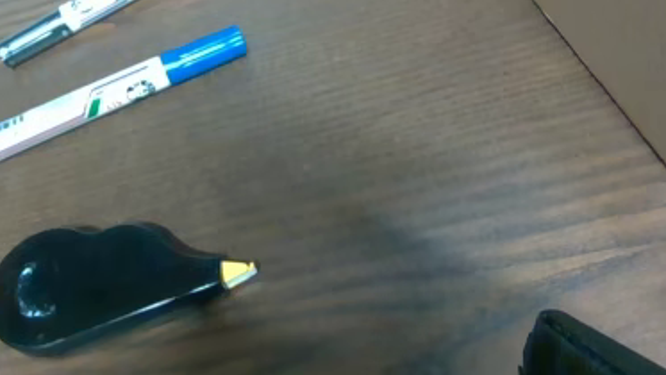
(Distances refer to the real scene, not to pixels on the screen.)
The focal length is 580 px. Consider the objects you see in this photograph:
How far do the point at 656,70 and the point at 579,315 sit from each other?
0.08 metres

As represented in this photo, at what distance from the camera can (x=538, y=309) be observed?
195 millimetres

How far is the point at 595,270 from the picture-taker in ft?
0.65

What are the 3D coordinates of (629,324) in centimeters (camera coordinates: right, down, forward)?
(8.7, 4.0, 19.0)

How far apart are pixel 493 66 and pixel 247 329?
0.464 feet

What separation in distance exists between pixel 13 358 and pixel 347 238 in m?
0.13

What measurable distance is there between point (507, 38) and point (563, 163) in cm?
6.1

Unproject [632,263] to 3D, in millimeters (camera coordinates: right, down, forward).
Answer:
(93, 23, 199)

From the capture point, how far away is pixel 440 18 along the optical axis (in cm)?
25.8

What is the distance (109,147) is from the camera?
0.806ft

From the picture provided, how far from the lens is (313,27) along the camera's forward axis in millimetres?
265

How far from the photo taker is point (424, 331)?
0.20 m

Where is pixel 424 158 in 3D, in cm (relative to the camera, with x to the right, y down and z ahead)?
(3.3, -1.2, 22.5)

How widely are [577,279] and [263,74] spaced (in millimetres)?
145

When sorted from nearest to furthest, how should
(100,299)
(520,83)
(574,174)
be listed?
1. (100,299)
2. (574,174)
3. (520,83)

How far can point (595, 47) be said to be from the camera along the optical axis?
220mm

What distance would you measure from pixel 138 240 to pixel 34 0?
0.612 ft

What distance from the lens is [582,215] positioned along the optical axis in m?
0.21

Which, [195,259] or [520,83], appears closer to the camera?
[195,259]

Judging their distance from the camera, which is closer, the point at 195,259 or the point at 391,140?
the point at 195,259

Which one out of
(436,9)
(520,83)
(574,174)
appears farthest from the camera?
(436,9)

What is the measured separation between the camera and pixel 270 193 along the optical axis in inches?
8.87

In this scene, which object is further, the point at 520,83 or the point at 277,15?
the point at 277,15
